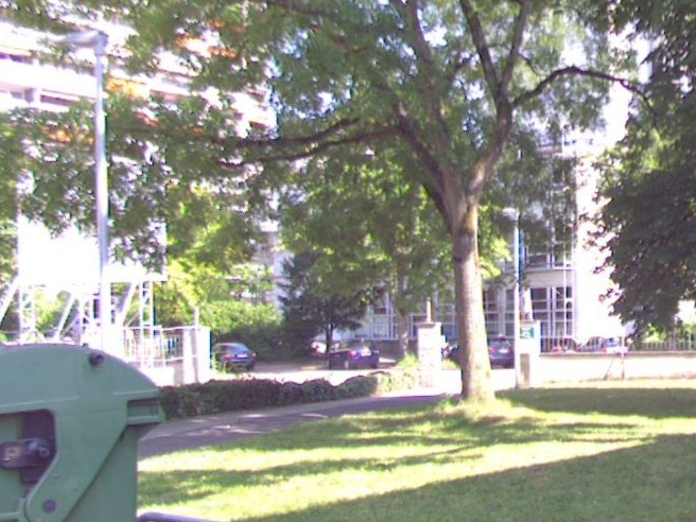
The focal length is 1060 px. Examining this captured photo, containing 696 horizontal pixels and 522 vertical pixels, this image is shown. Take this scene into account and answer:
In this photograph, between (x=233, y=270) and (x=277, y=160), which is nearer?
(x=277, y=160)

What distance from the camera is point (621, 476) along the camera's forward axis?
9.05 m

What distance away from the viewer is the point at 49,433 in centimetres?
474

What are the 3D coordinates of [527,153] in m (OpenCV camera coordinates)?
(3.92, -2.30, 23.05)

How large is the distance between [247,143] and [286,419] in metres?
4.90

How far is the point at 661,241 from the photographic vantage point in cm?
1935

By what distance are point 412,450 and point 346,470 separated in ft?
7.22

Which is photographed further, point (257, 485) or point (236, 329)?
point (236, 329)

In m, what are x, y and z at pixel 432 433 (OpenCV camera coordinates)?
(1.23, 2.44, 15.43)

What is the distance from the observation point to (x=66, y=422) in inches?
184

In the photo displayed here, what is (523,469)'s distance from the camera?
9926 millimetres

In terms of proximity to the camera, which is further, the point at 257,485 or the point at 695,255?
the point at 695,255

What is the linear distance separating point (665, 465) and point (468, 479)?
1884 mm

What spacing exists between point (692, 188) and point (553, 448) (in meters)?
8.73

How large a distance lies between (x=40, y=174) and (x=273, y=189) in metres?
7.60

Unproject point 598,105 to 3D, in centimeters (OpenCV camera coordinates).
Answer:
(559, -343, 2337)

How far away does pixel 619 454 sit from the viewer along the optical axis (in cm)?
1060

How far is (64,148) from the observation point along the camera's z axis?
1644cm

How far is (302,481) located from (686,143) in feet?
41.5

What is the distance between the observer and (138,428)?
5.04 meters

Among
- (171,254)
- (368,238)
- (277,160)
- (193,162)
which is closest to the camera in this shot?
(193,162)

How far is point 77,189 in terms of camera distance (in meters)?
15.9

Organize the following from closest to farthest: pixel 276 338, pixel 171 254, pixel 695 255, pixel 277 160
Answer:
pixel 695 255, pixel 277 160, pixel 171 254, pixel 276 338
